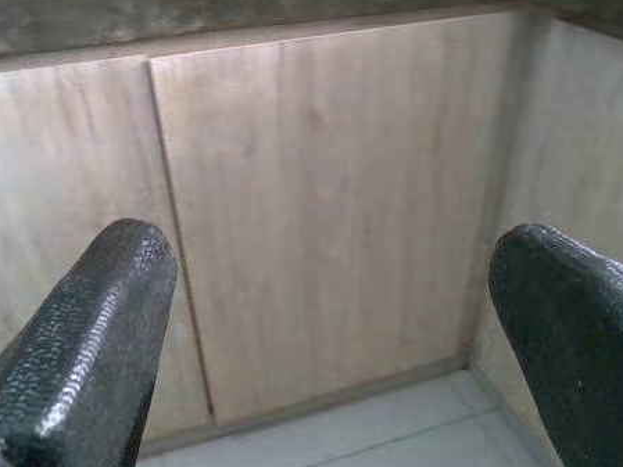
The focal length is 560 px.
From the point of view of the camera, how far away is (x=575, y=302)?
0.080 m

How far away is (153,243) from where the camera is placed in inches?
3.62

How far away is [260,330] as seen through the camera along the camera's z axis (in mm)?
889

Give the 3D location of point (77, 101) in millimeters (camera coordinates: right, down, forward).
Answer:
(-256, -144, 595)

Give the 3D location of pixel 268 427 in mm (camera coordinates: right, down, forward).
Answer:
(-77, 341, 1013)

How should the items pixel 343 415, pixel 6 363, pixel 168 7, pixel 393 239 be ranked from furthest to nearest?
pixel 343 415
pixel 393 239
pixel 168 7
pixel 6 363

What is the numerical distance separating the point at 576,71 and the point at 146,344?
0.717 m

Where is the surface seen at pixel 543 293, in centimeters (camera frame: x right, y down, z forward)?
(3.5, 0.9, 8.8)

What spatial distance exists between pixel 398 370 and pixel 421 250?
279mm

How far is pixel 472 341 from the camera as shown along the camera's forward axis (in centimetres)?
107.0

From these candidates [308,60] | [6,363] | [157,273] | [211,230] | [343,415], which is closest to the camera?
[6,363]

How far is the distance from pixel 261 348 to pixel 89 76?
0.505 metres

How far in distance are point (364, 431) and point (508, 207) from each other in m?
0.457

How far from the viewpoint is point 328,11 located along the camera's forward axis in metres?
0.632

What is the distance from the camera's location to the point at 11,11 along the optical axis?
52.7 centimetres

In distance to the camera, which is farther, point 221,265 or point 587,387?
point 221,265

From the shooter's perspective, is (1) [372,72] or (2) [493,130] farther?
(2) [493,130]

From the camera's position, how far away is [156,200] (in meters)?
0.695

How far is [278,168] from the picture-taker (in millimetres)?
727

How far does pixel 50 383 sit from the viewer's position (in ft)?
0.193

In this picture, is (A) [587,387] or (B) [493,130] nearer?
(A) [587,387]

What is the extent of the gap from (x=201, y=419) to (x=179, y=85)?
23.57 inches

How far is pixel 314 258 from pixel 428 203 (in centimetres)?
18.9
